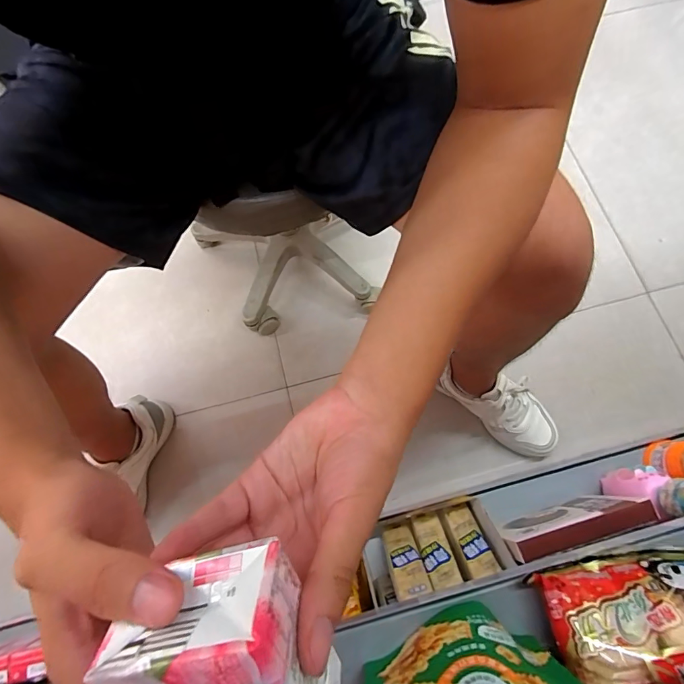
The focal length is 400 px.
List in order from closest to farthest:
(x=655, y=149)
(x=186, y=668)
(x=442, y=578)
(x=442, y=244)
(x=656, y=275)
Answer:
(x=186, y=668) → (x=442, y=244) → (x=442, y=578) → (x=656, y=275) → (x=655, y=149)

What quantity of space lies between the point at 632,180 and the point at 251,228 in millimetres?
995

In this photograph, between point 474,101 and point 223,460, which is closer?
point 474,101

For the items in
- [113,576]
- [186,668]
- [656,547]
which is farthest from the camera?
[656,547]

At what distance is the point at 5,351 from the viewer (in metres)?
0.247

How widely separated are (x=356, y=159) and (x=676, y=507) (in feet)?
1.927

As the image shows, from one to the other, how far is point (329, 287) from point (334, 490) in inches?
27.29

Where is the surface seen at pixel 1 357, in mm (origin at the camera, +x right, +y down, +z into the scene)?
(-207, 10, 241)

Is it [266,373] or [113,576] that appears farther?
[266,373]

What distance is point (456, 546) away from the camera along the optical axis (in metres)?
0.566

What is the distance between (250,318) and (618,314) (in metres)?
0.790

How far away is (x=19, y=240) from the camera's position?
0.335 metres

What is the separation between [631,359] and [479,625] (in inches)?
29.50

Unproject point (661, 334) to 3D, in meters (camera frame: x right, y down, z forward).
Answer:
(0.682, -0.015, 0.849)

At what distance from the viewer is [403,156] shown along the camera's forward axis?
35.1 centimetres

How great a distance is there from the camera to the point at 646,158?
1006mm

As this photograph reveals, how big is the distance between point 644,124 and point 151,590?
1.461 meters

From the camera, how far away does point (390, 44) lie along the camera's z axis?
352 mm

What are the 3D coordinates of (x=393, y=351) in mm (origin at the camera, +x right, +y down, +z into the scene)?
(33, 6, 253)

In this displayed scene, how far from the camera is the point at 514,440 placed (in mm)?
731

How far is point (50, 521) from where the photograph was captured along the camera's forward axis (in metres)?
0.167

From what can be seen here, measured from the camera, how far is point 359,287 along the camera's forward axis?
31.05 inches

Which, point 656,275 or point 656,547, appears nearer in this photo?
point 656,547
